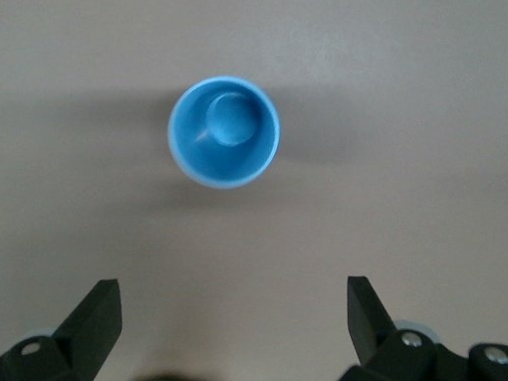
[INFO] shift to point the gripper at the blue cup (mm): left by 23, up by 55
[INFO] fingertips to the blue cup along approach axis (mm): 243
